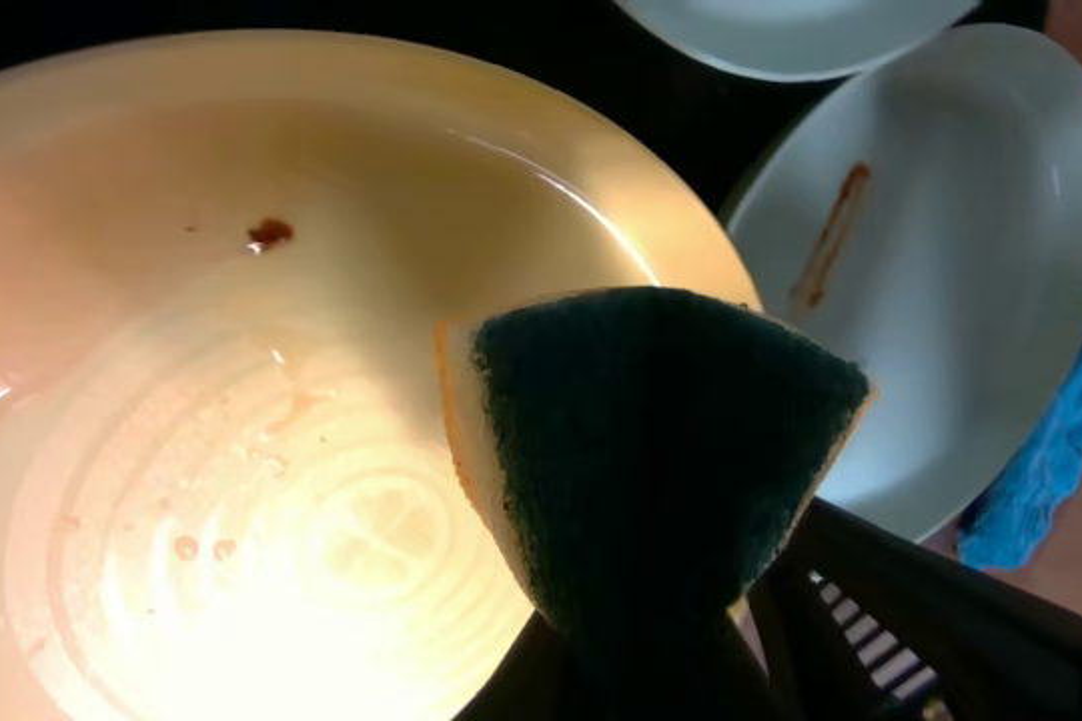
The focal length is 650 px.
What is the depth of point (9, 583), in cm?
10.1
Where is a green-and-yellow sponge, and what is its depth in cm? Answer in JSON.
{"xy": [662, 441], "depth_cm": 6.9}
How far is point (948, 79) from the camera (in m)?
0.18
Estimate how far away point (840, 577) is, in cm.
15.3
